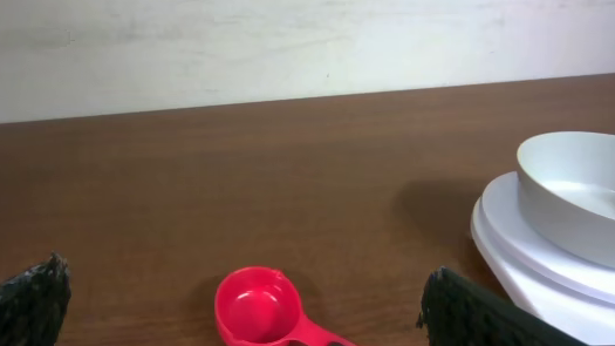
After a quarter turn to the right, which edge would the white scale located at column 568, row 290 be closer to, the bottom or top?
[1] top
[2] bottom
2
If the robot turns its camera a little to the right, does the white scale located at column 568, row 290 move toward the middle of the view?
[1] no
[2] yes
2
